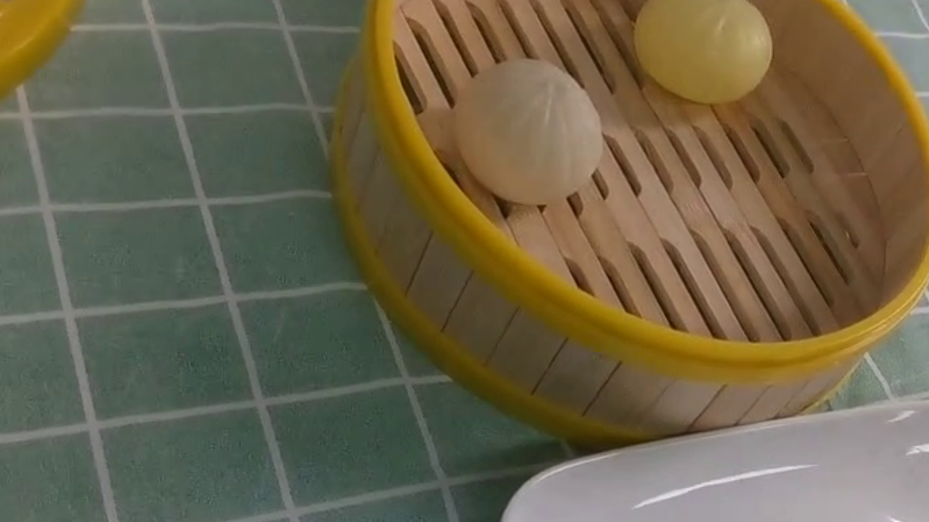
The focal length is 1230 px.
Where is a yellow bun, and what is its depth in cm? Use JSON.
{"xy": [703, 38], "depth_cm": 47.2}
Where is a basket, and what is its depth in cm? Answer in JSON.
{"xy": [630, 276], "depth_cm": 43.9}
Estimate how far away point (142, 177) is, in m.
0.42
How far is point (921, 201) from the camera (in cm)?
46.4
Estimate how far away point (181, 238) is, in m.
0.41
